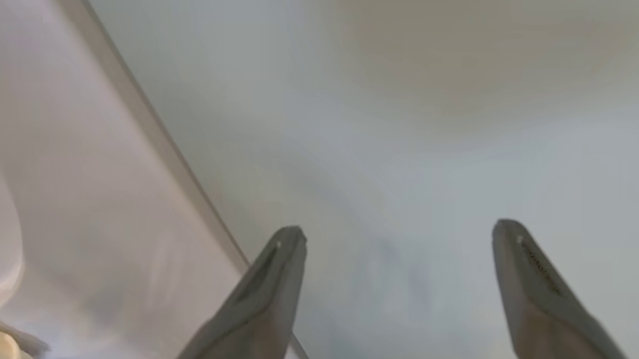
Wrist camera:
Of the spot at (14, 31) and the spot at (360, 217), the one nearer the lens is the spot at (14, 31).
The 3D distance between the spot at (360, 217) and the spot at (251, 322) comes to 16 cm.
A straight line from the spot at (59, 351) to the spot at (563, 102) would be 40 cm long.
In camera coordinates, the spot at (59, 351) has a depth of 38 cm.
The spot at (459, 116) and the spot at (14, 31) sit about 17 cm from each other.
